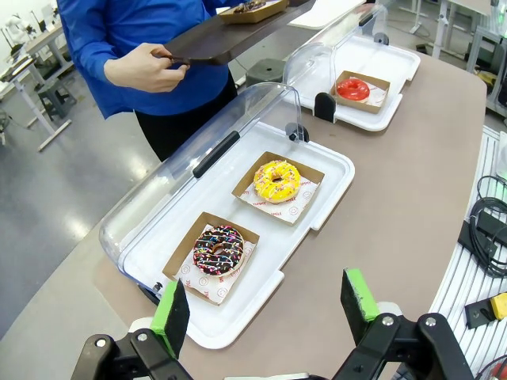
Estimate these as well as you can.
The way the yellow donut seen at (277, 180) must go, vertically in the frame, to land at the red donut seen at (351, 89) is up.
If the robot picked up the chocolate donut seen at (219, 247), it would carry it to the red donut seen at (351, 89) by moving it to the right in the frame.
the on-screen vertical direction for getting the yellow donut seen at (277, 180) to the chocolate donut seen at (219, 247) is down
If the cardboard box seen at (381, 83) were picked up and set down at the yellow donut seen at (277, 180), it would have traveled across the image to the left.
